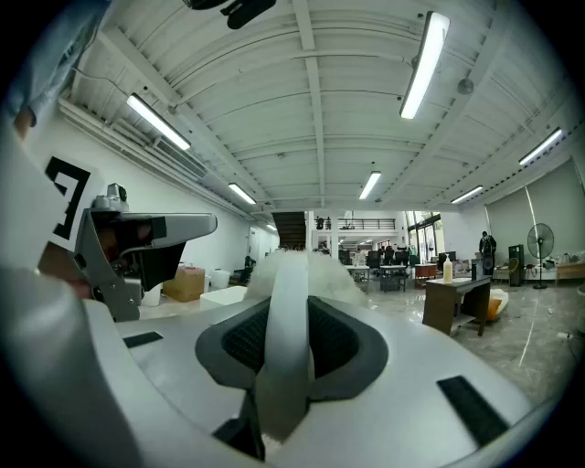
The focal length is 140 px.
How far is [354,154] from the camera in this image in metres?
2.204

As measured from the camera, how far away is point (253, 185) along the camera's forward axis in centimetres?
336.0

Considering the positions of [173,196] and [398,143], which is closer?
[398,143]

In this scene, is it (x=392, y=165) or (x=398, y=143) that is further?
(x=392, y=165)

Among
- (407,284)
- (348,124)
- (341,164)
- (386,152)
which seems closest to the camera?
(348,124)

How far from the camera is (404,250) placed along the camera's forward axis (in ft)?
13.266

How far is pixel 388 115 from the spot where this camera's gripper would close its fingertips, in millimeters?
2365

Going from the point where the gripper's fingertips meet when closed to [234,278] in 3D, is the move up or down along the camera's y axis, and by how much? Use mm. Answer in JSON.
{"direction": "down", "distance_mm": 1650}

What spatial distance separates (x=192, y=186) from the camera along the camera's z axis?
2.775m

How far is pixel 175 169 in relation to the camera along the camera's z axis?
2.253 m

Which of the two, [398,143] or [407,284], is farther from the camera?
[407,284]

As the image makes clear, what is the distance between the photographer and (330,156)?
2.365 m

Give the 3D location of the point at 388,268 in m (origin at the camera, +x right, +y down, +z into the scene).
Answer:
(2.767, 1.155, 3.526)

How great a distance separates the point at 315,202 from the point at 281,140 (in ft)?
8.913

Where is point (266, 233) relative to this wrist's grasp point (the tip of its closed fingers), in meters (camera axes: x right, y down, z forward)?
(-1.162, 0.143, 5.770)

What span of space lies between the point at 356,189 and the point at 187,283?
4539mm

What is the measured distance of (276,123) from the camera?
1.705 m

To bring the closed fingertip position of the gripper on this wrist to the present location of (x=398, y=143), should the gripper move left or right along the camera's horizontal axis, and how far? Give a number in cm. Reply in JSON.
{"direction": "right", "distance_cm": 175.3}

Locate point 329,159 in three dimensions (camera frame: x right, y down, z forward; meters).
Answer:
(0.687, -1.332, 2.448)

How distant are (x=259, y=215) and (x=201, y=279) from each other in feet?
10.972

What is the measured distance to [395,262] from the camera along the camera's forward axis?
4.074 meters

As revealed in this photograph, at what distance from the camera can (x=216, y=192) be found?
3970 mm

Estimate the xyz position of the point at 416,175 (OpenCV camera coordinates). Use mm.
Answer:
(2815, -1218, 2445)

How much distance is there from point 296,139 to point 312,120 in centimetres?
43.6

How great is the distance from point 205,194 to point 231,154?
1.524 m

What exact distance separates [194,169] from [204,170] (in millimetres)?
224

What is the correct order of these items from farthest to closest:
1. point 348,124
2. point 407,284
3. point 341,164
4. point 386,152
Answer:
point 407,284, point 341,164, point 386,152, point 348,124
